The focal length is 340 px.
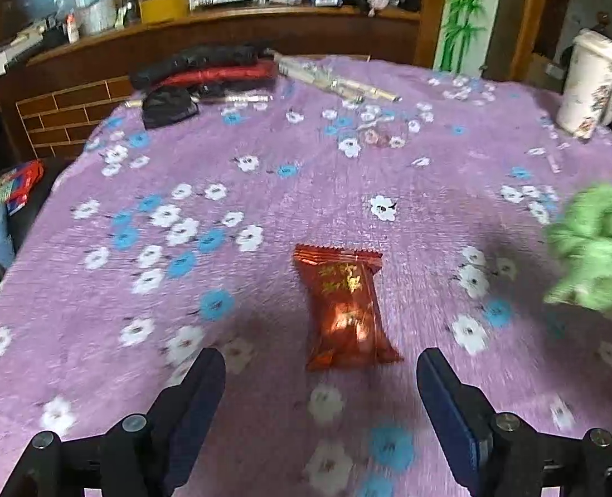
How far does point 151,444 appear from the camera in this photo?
0.065m

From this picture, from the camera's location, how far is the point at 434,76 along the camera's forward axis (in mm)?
517

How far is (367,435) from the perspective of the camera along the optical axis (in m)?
0.151

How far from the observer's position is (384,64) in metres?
0.528

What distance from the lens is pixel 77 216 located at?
0.830 feet

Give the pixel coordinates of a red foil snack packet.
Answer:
(344, 311)

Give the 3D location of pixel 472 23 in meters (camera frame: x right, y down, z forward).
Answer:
(0.431, -0.608, 0.689)

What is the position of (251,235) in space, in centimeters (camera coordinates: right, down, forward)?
(-3.9, -0.9, 24.0)

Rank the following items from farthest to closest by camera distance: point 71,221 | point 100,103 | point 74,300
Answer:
point 100,103 → point 71,221 → point 74,300

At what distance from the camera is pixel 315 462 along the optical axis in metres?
0.142

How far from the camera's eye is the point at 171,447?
0.212ft

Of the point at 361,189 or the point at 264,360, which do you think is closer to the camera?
the point at 264,360

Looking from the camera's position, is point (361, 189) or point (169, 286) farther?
point (361, 189)

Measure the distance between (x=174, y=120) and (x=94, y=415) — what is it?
0.320 m

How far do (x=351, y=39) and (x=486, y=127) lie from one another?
378mm

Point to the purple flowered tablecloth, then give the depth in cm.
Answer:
[268, 205], 26.4 cm

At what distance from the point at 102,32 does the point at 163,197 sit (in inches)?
25.45

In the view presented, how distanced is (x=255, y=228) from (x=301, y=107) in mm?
212

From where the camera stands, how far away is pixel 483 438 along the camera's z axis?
0.207 ft
